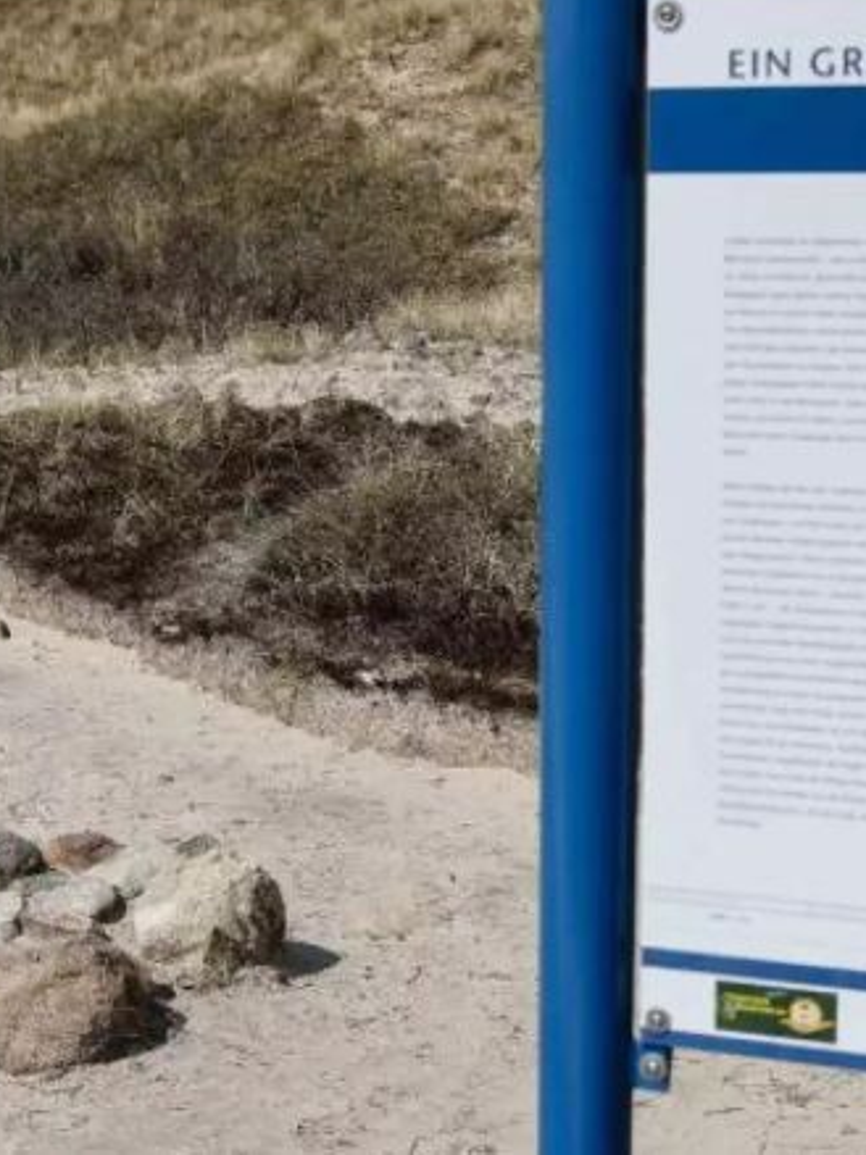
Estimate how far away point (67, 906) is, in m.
5.277
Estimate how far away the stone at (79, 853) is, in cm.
561.5
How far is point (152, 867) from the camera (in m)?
5.461
